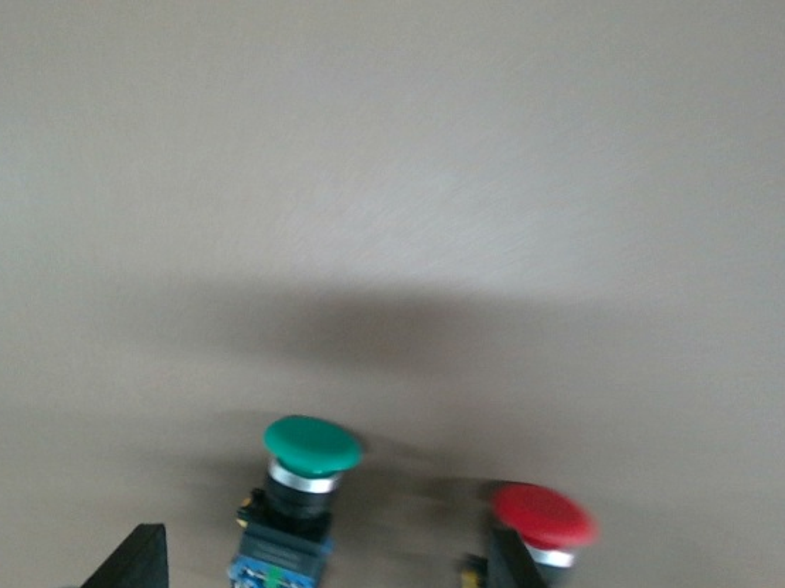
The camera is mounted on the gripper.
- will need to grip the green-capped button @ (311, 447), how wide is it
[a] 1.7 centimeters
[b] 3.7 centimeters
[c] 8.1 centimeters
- b
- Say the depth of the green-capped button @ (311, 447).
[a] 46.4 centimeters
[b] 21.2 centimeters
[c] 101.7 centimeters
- b
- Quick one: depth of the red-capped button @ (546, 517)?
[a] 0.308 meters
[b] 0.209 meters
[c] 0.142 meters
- b
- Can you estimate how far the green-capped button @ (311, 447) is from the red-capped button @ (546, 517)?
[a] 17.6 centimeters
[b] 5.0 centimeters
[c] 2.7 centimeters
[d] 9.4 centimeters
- d
